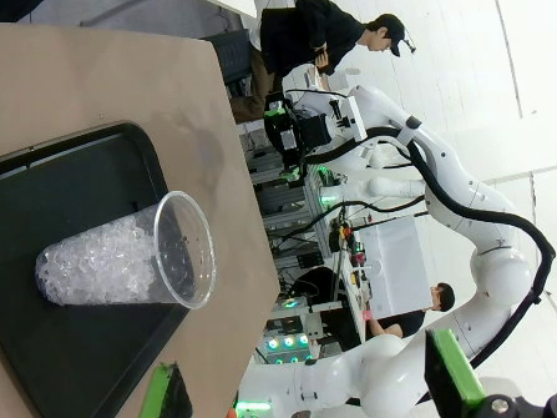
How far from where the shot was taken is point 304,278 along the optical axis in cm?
315.3

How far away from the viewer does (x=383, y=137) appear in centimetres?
89.6

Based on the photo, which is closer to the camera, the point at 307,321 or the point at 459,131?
the point at 307,321

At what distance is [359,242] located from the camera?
2854 mm

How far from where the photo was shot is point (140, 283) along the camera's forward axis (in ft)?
1.058

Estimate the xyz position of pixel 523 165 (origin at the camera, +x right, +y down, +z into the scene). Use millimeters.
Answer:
(2366, -452, 3897)

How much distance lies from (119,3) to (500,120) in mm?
3360

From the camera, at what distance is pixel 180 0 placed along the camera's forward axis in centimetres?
278.1

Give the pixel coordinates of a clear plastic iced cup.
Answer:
(128, 265)

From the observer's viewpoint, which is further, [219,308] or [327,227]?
[327,227]

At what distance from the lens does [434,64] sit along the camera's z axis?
12.289ft

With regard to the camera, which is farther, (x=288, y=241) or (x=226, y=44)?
(x=288, y=241)

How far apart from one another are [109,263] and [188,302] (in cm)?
6.9

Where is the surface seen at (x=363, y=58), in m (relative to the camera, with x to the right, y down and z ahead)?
(0.754, -1.375, 3.876)

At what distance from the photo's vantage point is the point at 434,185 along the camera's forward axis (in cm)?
81.4

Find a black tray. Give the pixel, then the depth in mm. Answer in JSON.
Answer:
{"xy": [29, 192], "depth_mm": 375}

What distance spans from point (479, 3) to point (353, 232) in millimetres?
2412

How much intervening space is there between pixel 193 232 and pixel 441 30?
3.921 metres

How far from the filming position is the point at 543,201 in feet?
13.054
